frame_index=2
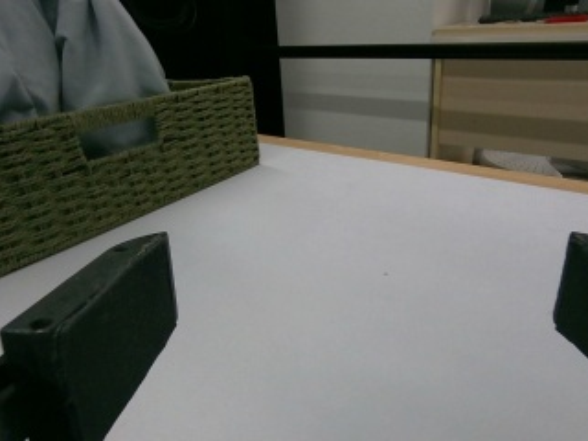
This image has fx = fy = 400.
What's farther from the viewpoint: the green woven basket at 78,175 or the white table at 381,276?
The green woven basket.

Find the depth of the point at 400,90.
~61.4 inches.

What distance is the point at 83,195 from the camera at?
~15.8 inches.

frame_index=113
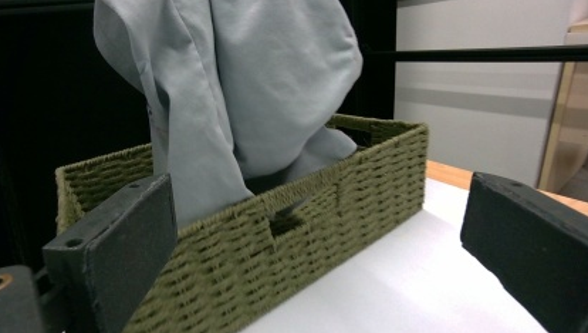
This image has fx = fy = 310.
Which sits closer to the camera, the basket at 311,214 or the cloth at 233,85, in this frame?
The cloth.

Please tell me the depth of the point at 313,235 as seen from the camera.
~11.8 inches.

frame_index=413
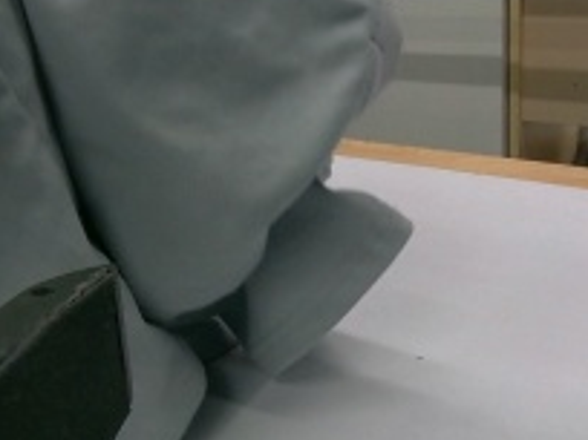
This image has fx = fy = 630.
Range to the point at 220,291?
~10.1 inches.

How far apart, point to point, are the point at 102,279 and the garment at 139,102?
~5.6 inches.

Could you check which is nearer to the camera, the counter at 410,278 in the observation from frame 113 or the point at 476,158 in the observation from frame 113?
The counter at 410,278 in the observation from frame 113.

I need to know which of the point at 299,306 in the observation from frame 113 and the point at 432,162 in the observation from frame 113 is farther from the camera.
The point at 432,162 in the observation from frame 113.

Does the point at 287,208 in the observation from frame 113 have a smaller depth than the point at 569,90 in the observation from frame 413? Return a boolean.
True

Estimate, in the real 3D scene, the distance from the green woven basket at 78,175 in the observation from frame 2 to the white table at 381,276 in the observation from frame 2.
~11.7 inches.

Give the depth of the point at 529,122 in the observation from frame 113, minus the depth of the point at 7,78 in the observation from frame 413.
41.0 inches.

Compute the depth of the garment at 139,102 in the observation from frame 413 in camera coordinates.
~8.7 inches.

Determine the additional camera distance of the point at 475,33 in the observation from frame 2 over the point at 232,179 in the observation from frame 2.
~30.9 inches.

